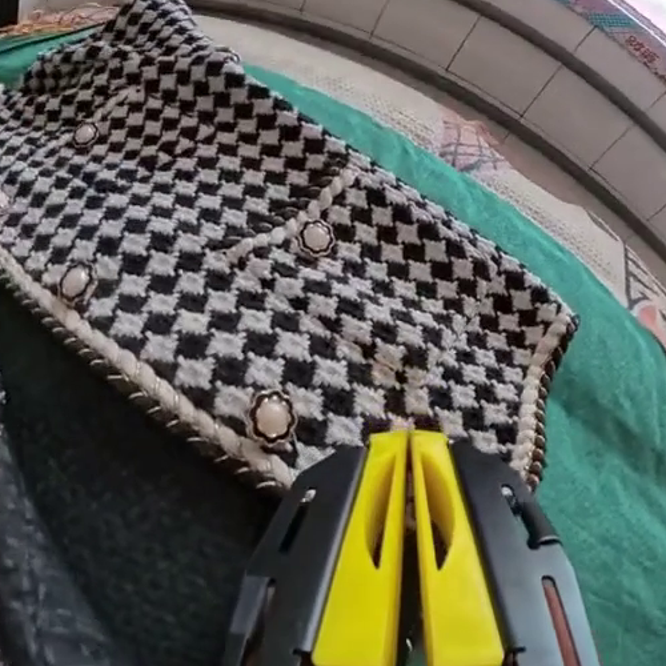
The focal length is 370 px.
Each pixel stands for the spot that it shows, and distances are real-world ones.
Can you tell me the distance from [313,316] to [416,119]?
0.359m

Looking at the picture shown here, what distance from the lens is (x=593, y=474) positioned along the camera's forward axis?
0.632ft

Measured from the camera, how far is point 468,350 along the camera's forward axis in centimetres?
19.5

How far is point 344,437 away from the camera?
0.489 ft

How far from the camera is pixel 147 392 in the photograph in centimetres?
14.0

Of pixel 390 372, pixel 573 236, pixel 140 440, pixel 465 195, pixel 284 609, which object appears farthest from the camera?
pixel 573 236

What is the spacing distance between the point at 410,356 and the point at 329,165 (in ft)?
0.453

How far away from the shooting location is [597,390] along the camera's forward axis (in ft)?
0.752

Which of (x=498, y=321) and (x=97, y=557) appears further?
(x=498, y=321)

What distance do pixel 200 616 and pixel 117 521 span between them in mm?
47

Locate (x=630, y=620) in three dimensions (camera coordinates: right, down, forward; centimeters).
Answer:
(18.6, 17.0, 13.2)

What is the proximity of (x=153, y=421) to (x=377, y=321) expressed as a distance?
4.47 inches

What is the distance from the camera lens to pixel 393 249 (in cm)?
22.1

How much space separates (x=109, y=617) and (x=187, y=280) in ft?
0.485

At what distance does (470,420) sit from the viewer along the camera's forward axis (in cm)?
16.7

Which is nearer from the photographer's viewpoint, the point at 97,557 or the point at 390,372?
the point at 97,557

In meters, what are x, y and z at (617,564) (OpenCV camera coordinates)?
(0.178, 0.136, 0.154)

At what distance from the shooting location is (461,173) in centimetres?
33.1

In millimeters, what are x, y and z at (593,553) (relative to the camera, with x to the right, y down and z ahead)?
(154, 124, 156)

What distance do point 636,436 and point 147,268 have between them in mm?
347

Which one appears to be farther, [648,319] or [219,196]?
[648,319]

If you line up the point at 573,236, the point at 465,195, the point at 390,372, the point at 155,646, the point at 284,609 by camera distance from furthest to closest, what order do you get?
the point at 573,236 → the point at 465,195 → the point at 390,372 → the point at 155,646 → the point at 284,609

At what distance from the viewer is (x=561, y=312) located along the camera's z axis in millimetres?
203
